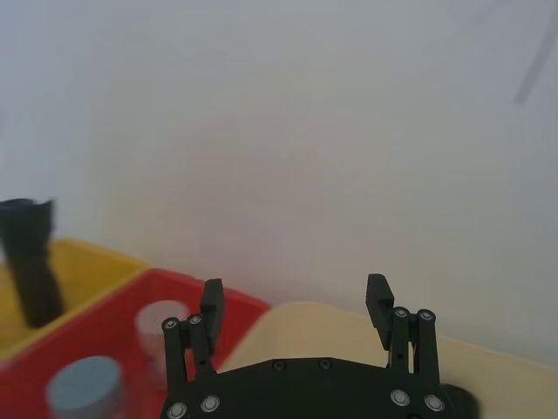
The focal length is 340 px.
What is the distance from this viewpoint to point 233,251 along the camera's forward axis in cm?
43.3

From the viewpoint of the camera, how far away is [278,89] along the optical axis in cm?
32.8

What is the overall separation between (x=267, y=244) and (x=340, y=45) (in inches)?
8.88

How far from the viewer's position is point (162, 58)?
0.369 m

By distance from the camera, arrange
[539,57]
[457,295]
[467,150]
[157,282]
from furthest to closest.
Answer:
[157,282], [457,295], [467,150], [539,57]

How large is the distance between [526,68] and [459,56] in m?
0.045

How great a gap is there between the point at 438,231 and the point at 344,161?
4.27 inches

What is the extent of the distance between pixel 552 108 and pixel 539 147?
0.094 feet

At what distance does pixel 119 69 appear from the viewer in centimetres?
40.2

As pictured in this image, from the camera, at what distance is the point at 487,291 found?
1.054 feet

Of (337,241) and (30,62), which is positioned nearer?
(337,241)

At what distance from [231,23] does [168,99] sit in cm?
11.7

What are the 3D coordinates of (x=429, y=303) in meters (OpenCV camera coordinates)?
(0.157, 0.096, 0.352)

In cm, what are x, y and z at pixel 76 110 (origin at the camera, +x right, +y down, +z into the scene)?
(-27.1, -13.4, 46.0)

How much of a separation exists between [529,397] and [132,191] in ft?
1.605

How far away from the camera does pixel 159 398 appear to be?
32.8 cm

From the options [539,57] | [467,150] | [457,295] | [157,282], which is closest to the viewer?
[539,57]

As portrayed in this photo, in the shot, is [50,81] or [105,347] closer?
[105,347]

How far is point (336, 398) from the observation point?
0.319 ft

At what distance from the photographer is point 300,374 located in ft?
0.347

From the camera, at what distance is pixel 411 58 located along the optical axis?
0.882ft

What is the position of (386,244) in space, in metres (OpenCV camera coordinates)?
(0.111, 0.035, 0.346)

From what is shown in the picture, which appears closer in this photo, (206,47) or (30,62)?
(206,47)
